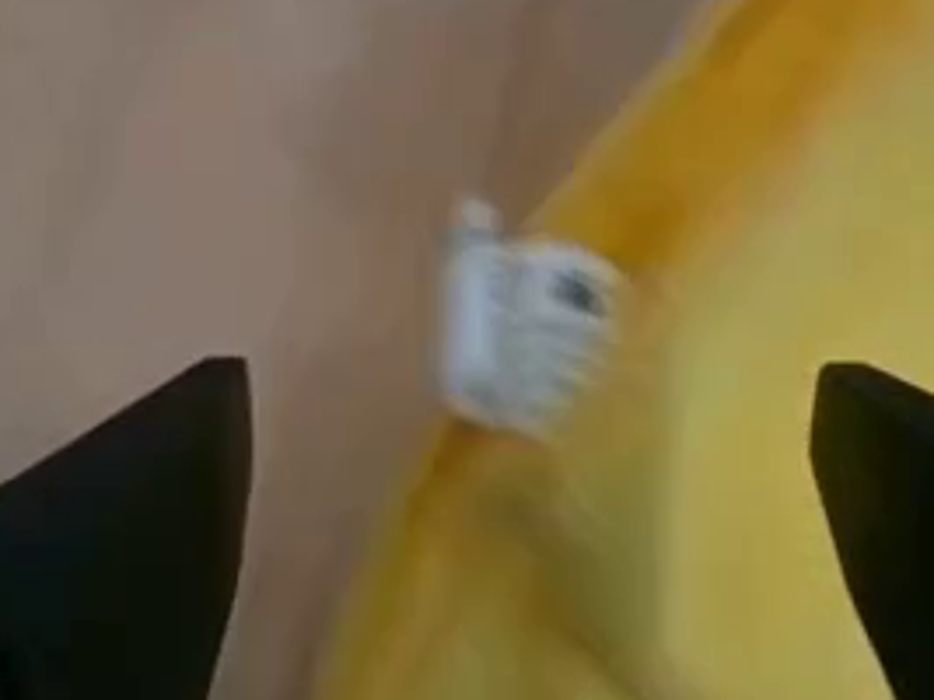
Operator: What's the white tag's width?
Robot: Around 0.8 inches.
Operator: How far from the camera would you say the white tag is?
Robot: Around 5.0 inches.
